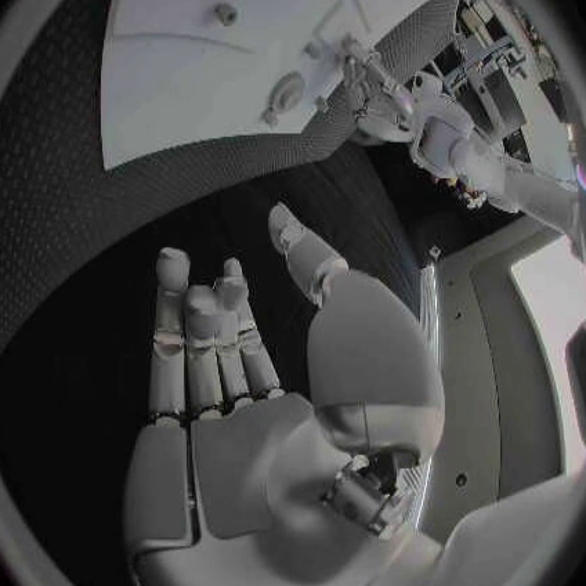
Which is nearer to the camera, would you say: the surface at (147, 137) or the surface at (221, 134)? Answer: The surface at (147, 137).
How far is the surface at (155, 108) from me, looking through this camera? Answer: 4.2 inches.
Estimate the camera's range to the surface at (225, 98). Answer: 6.3 inches.
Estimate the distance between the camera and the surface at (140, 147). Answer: 4.9 inches.
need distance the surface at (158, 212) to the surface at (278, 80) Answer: 9.3 inches.
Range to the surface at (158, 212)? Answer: 9.1 inches.
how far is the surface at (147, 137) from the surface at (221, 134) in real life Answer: 4.5 inches.
